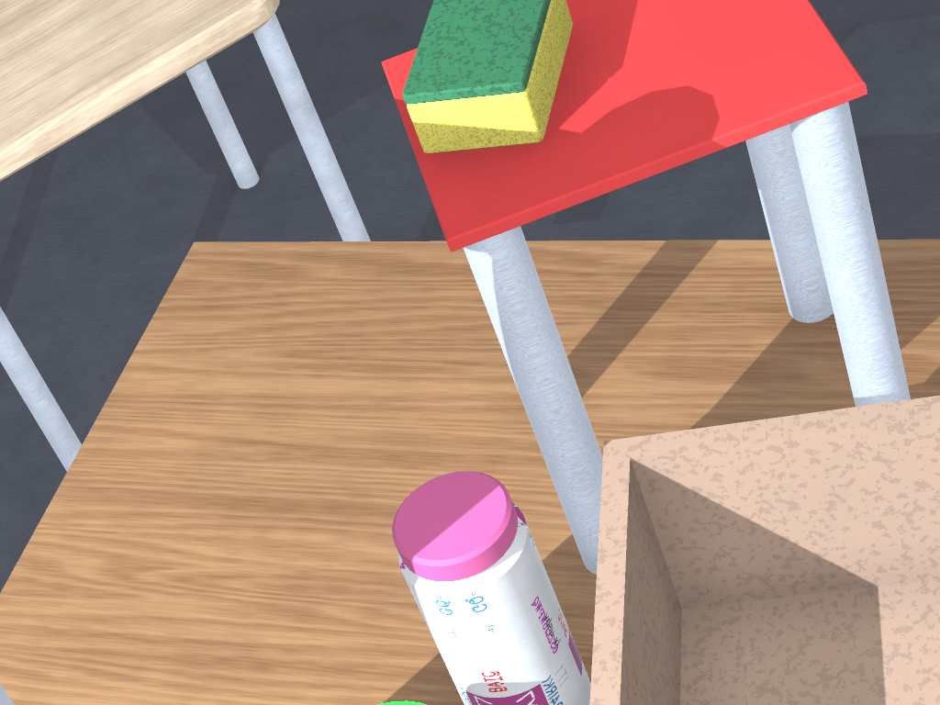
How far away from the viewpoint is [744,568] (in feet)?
3.573

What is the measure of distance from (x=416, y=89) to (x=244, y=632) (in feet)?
1.146

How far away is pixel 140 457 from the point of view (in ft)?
4.345

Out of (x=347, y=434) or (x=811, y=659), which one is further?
(x=347, y=434)

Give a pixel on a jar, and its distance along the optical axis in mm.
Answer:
(486, 594), 993 mm

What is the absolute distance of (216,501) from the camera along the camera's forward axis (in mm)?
1277

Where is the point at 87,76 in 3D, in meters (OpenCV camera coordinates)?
(-0.374, -0.270, 2.108)

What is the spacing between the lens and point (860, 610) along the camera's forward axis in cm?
108.2

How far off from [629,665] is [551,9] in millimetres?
316

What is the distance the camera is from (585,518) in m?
1.119

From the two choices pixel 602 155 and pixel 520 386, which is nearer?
pixel 602 155

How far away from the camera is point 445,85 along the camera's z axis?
1.004m

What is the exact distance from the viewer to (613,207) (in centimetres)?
247.0

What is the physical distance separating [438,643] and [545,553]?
0.153m

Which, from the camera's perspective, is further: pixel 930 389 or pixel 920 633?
pixel 930 389

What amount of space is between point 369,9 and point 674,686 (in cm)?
196.6

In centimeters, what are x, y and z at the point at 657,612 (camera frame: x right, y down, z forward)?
(9.1, 12.7, 105.0)

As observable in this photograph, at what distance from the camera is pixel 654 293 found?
129.9cm
